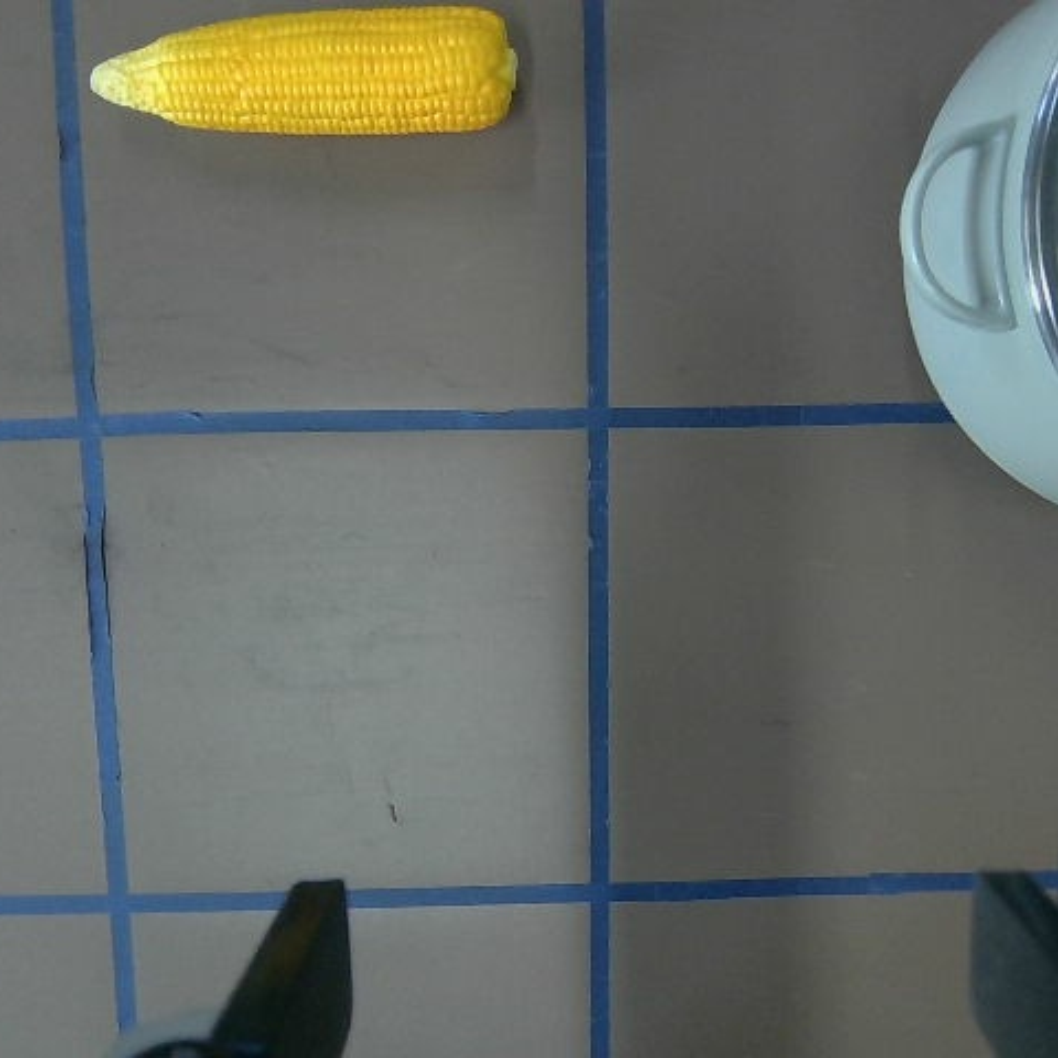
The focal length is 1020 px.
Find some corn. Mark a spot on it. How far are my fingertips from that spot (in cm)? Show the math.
Where the fingertips would meet: at (651, 898), depth: about 16.0 cm
Corn: at (314, 73), depth: about 42.3 cm
Ahead = object depth - fingertip depth = 42.3 - 16.0 = 26.3 cm
Right of the fingertips: about -12.1 cm
Down from the fingertips: about -24.7 cm
Straight-line distance = sqrt(ahead^2 + right^2 + down^2) = sqrt(26.3^2 + (-12.1)^2 + (-24.7)^2) = 38.1 cm
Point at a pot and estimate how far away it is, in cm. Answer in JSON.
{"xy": [1006, 373], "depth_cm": 38.6}
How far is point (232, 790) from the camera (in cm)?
50.1
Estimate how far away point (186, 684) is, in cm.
49.4
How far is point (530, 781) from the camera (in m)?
0.504
